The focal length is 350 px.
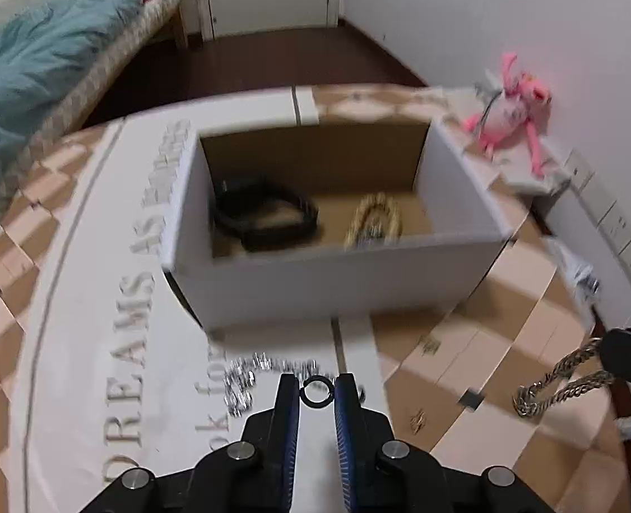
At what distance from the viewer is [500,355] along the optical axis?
7.82 inches

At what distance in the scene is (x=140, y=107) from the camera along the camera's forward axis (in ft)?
4.382

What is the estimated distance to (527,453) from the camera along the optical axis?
157 millimetres

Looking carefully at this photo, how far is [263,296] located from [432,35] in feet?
4.541

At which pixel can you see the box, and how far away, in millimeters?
(334, 278), 177 millimeters

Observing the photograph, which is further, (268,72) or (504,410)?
(268,72)

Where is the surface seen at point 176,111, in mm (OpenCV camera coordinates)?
(-175, -189, 388)

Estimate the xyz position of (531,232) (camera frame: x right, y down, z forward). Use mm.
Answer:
(194, -26, 267)

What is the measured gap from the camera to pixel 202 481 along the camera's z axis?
0.057m

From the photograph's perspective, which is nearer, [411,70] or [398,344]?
[398,344]

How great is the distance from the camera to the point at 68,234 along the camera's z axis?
26.4cm

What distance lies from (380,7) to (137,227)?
183.2 cm

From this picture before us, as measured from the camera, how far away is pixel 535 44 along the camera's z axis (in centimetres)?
63.8

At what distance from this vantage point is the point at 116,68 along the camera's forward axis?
0.739 m

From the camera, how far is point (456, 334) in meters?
0.208

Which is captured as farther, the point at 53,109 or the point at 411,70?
the point at 411,70

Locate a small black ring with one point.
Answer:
(316, 391)

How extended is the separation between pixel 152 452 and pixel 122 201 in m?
0.227

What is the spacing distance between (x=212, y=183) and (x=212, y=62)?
1794 mm
